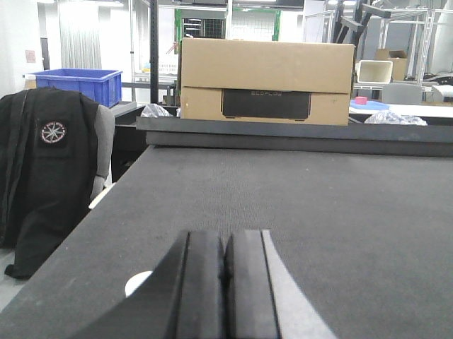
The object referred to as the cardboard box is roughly forty-seven centimetres long.
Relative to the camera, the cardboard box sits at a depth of ninety-five centimetres.
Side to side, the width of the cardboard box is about twenty-two centimetres.
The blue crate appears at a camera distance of one hundred fifty centimetres.
